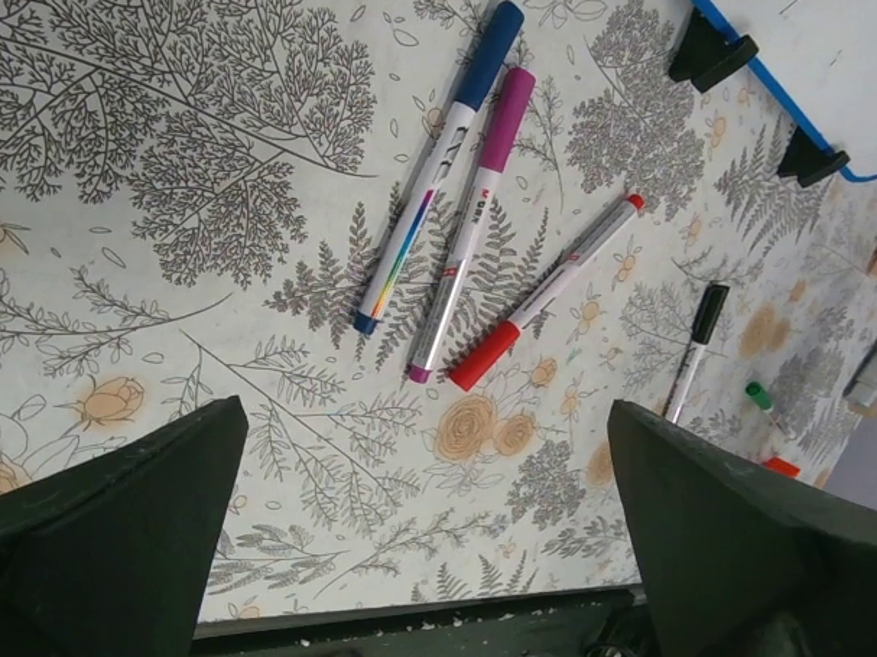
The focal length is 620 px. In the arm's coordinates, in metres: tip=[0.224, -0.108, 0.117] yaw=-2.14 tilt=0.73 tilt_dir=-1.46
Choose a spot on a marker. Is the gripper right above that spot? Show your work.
Marker: pixel (520, 81)
Spot straight below the gripper: (255, 279)
Offset right in the picture: about 0.117 m
Offset up in the picture: about 0.066 m
Picture right, in the arm's axes = (cos(yaw), sin(yaw)) = (cos(-2.14), sin(-2.14)) = (-0.539, -0.842)
Picture up, in the arm's axes = (-sin(yaw), cos(yaw)) = (0.842, -0.539)
Move = offset right * picture right + offset up * picture up = 0.117 * (-0.539, -0.842) + 0.066 * (0.842, -0.539) = (-0.007, -0.134) m
Goal = tip + move = (0.224, -0.108) + (-0.007, -0.134) = (0.217, -0.242) m
Length of the move = sqrt((-0.007)^2 + (-0.134)^2) = 0.134 m
Lined up (within 0.02 m)? 0.134 >= 0.02, so no
